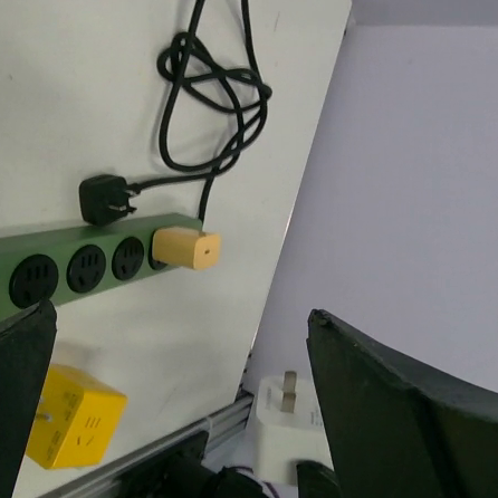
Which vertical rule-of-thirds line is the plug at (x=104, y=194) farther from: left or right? right
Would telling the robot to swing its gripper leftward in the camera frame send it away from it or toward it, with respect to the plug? toward it
